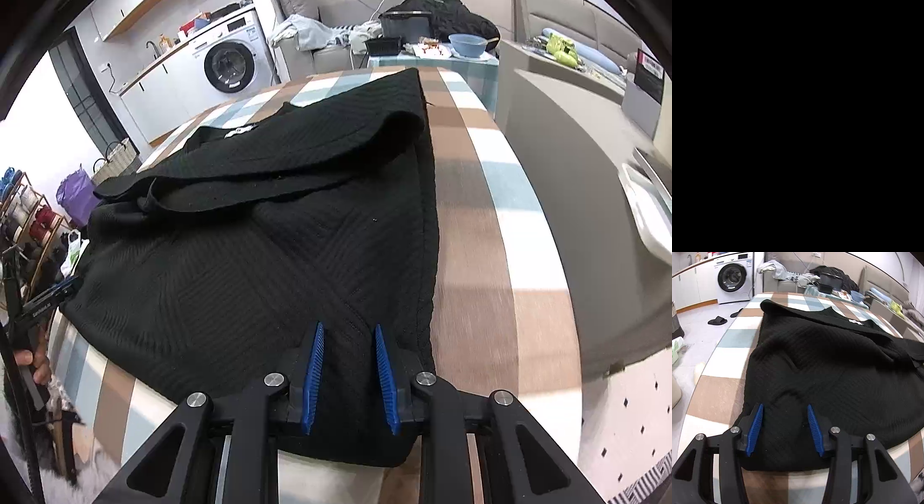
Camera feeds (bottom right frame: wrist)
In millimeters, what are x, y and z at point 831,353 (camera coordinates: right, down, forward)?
(47, -33, 163)

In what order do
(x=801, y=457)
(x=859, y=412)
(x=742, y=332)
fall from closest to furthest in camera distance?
(x=801, y=457)
(x=859, y=412)
(x=742, y=332)

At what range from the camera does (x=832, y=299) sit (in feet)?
1.812

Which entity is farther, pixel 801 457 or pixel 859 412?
pixel 859 412

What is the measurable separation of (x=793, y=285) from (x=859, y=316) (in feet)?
5.397

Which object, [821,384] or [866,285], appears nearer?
[821,384]

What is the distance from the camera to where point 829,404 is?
14.0 centimetres

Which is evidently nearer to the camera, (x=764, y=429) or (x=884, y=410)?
(x=764, y=429)

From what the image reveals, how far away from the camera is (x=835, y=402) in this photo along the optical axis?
14.2cm

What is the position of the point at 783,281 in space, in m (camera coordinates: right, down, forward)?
(-0.179, -1.497, 1.477)

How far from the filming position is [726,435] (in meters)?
0.060

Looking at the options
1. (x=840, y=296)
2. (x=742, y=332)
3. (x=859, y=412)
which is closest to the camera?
(x=859, y=412)

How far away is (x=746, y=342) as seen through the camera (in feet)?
0.747

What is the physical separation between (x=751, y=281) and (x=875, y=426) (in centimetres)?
242.5

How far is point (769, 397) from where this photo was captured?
131mm

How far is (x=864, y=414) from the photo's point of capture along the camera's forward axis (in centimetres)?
13.4

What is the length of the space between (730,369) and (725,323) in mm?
1526

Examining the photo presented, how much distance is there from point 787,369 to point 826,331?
0.238ft

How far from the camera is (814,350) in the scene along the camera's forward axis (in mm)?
159

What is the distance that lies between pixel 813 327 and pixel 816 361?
0.153 feet

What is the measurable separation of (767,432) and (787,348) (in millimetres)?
103

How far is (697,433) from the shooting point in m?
0.108

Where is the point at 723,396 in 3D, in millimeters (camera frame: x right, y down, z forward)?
(-105, 27, 151)
